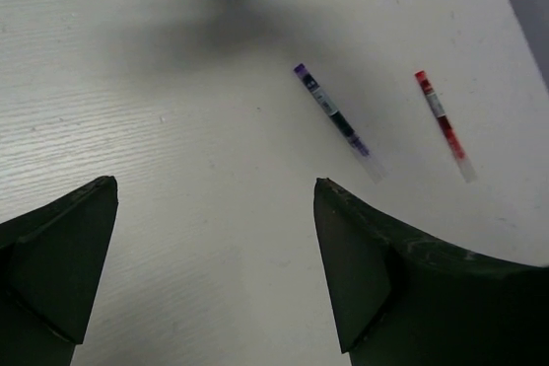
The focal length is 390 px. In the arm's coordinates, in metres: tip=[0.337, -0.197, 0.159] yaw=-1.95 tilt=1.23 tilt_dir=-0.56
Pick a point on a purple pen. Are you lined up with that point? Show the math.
Purple pen: pixel (338, 121)
Going straight down, the gripper lands at: (126, 221)
Offset right in the picture ≈ 0.195 m
Offset up in the picture ≈ 0.105 m
Picture right, in the arm's axes = (cos(yaw), sin(yaw)) = (cos(-1.95), sin(-1.95)) = (-0.370, -0.929)
Picture up, in the arm's axes = (-sin(yaw), cos(yaw)) = (0.929, -0.370)
Move = offset right × picture right + offset up × picture up = 0.195 × (-0.370, -0.929) + 0.105 × (0.929, -0.370) = (0.025, -0.220) m
Target = tip + move = (0.337, -0.197) + (0.025, -0.220) = (0.362, -0.417) m
Length of the move = √(0.025² + (-0.220)²) = 0.221 m
Lined up (within 0.02 m)? 0.221 ≥ 0.02, so no
